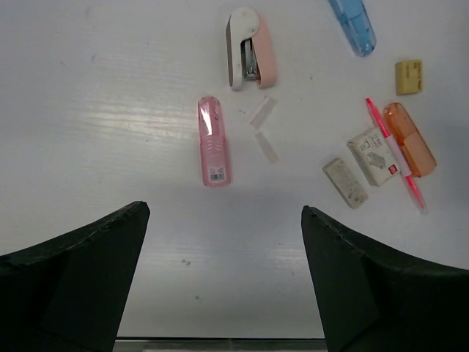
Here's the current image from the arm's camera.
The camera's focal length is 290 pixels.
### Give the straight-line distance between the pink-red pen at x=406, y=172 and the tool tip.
roughly 9.5in

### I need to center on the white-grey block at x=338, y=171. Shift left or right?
right

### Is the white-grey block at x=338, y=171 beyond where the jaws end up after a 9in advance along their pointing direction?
no

